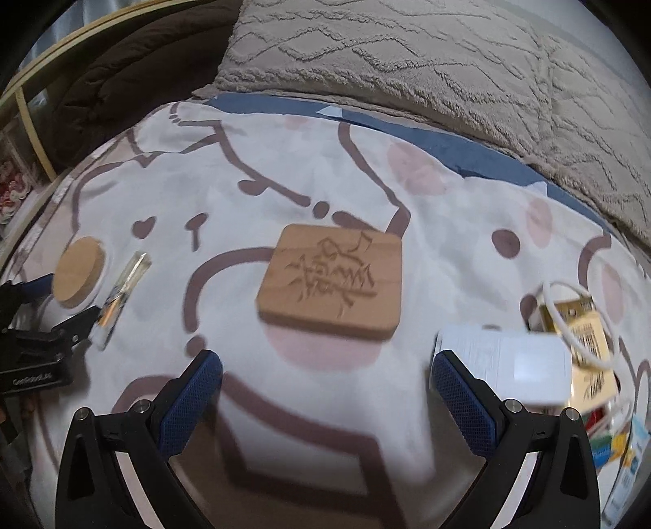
What depth would a depth sensor at the camera report for the spot at (304, 327)? 126 mm
How far apart, point to point, are the spot at (403, 409) and the spot at (313, 204)? 143 mm
Can you tell if the spot at (320, 485) is closer to the camera than the spot at (313, 204)? Yes or no? yes
What's the depth to the spot at (473, 308)? 133 mm
Of the spot at (227, 114) and the spot at (403, 409), which is a longer way from the camera? the spot at (227, 114)
Measure how far the spot at (304, 327) and the spot at (227, 114) are from each other. 276 mm
distance camera the spot at (518, 204) 158 mm
